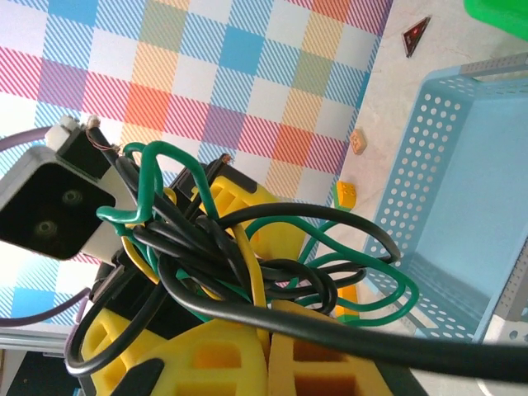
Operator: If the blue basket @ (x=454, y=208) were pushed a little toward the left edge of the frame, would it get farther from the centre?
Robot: no
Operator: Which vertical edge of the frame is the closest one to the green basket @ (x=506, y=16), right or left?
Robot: right
